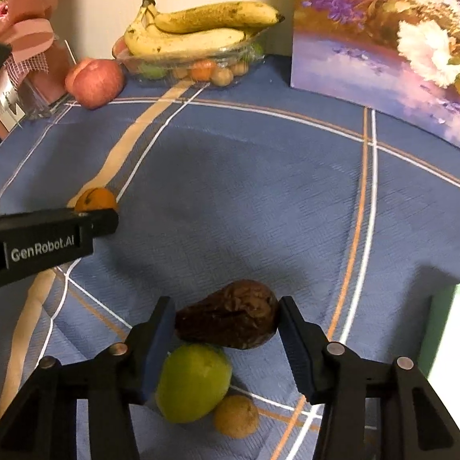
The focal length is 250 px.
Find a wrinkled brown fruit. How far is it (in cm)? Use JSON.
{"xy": [229, 325], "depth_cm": 10.0}
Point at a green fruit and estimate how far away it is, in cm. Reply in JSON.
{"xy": [193, 385], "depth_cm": 10.3}
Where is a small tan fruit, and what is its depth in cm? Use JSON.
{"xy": [236, 416], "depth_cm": 10.2}
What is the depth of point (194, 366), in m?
0.107
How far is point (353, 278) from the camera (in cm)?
14.0
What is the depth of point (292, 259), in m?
0.152
